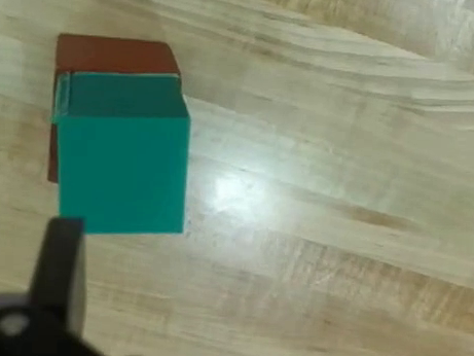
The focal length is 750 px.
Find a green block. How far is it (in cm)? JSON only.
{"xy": [118, 111], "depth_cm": 25.1}
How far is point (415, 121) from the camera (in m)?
0.360
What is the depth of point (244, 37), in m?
0.338
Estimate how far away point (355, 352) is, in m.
0.414
